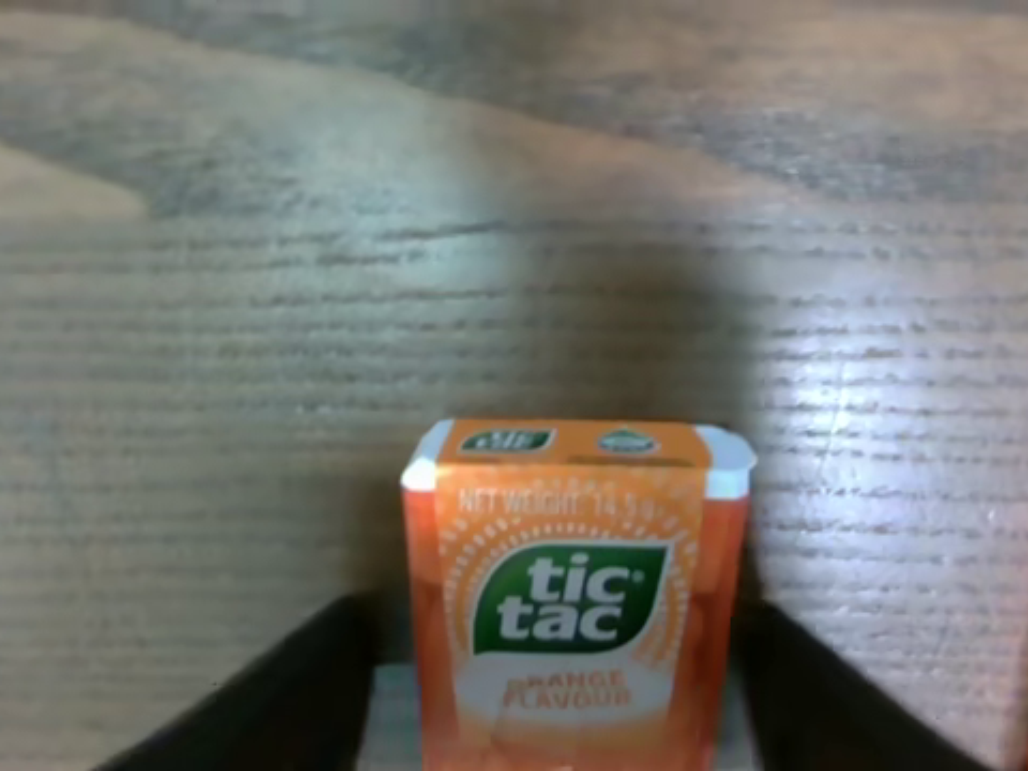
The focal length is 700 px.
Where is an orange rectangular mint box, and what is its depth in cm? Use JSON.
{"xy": [575, 515], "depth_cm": 7.5}
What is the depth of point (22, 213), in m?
0.08
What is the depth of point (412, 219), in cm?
8.2
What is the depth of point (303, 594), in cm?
9.6
